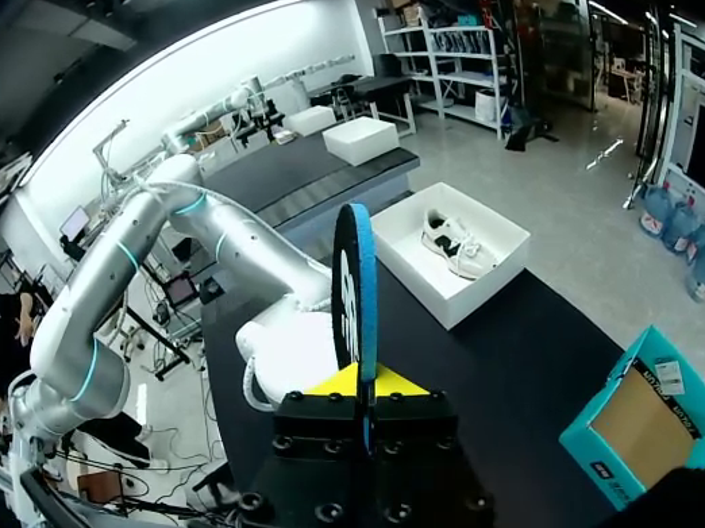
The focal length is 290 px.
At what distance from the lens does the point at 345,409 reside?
8.0 centimetres

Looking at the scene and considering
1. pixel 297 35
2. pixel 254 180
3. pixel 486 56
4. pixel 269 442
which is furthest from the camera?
pixel 297 35

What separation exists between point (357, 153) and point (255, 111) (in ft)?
1.997

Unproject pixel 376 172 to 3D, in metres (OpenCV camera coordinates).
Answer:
(0.115, -0.459, 1.363)

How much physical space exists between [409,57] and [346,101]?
1734mm

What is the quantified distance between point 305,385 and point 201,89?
4.666 metres

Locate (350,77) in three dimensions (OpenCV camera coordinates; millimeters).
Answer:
(-69, -2947, 3796)

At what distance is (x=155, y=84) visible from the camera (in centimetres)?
283.1

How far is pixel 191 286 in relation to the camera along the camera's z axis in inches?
69.84

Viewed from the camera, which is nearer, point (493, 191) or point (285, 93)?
point (493, 191)

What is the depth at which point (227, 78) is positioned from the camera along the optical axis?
131.08 inches

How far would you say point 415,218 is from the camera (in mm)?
912

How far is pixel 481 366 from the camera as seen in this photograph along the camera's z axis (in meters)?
0.582

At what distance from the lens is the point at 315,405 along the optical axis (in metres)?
0.082

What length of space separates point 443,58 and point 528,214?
284.9 centimetres

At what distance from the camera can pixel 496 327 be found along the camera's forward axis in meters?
0.636

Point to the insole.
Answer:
[354,286]

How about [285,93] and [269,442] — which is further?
[285,93]
